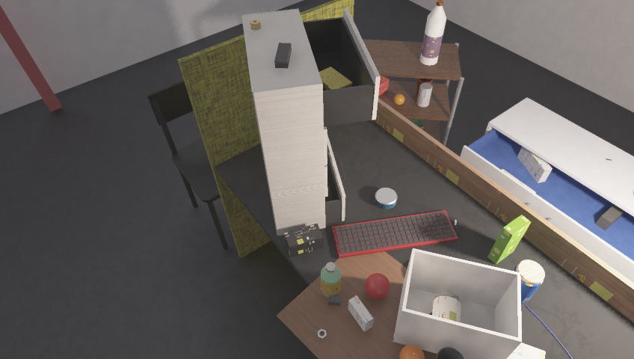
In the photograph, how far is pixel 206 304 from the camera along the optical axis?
217.2cm

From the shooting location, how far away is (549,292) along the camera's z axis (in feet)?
4.51

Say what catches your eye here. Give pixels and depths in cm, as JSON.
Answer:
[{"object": "keyboard", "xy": [393, 233], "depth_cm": 152.0}, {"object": "can", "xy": [386, 198], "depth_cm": 160.5}, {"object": "box", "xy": [508, 238], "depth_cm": 133.3}]

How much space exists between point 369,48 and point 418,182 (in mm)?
914

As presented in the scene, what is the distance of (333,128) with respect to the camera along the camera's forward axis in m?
1.93

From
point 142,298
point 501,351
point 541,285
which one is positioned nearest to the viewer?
point 501,351

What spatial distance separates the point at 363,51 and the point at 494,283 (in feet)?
2.55

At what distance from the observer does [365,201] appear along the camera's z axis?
164.2 cm

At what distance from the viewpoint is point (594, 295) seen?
1.36 metres

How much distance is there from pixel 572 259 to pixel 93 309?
2.17m

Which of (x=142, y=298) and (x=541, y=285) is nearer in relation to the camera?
(x=541, y=285)

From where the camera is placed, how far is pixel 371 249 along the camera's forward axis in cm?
148.3

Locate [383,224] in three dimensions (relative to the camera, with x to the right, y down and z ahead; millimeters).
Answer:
(243, 163, 1549)

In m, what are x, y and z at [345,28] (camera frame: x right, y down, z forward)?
(0.091, -0.478, 1.341)

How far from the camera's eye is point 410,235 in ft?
4.97

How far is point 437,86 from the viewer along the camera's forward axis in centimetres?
245.6

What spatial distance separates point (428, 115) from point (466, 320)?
1256 mm

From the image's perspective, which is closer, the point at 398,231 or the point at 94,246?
the point at 398,231
